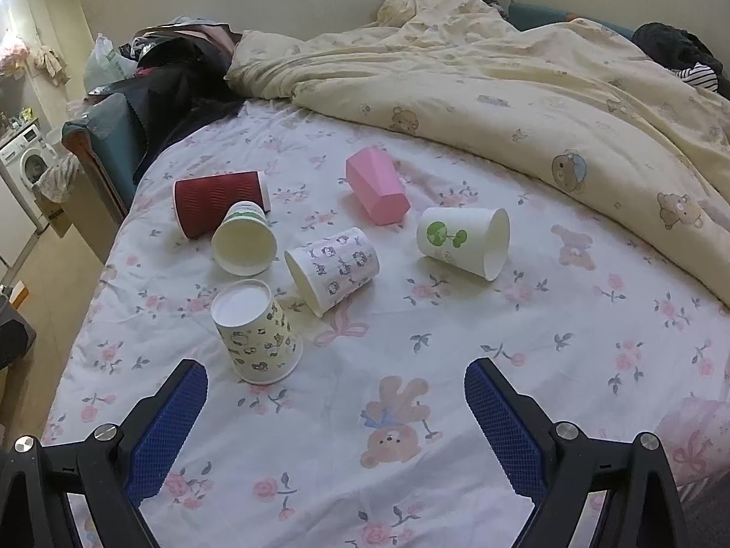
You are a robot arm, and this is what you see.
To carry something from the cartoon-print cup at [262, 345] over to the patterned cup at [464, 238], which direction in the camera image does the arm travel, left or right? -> right
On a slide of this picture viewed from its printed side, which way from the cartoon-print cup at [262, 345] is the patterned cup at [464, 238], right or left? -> right
